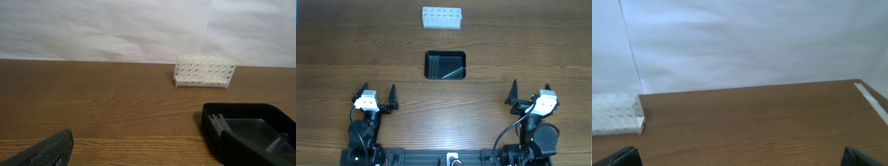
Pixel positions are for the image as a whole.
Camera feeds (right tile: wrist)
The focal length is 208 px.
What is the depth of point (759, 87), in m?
0.717
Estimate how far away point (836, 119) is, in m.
0.576
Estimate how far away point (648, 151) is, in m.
0.471
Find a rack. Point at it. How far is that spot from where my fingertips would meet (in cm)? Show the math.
Where the fingertips would meet: pixel (742, 157), depth ≈ 9.8 cm
Rack: pixel (597, 114), depth ≈ 47.5 cm
Ahead = object depth − fingertip depth = 47.5 − 9.8 = 37.7 cm
Right of the fingertips ≈ -33.2 cm
Down from the fingertips ≈ 1.4 cm
Straight-line distance = √(ahead² + right² + down²) = √(37.7² + (-33.2)² + 1.4²) = 50.3 cm
